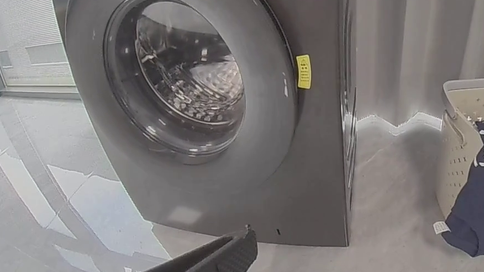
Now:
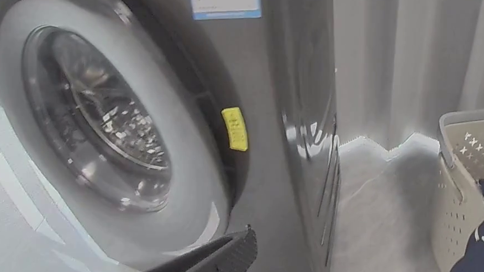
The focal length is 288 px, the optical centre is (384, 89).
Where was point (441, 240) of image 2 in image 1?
[445, 188]
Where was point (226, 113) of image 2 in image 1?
[299, 59]
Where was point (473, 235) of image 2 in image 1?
[473, 164]
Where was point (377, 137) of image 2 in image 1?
[386, 114]
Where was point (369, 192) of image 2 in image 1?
[381, 159]
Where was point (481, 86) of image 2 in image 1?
[477, 68]
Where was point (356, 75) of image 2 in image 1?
[369, 59]
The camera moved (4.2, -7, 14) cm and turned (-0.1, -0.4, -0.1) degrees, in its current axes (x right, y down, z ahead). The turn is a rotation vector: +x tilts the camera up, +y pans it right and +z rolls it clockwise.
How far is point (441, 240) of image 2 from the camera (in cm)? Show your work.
Same point in image 1: (445, 188)
Lens distortion: too large to triangulate
Depth: about 58.7 cm
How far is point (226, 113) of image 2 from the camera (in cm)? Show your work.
Same point in image 1: (299, 59)
Lens distortion: too large to triangulate
Depth: about 27.9 cm
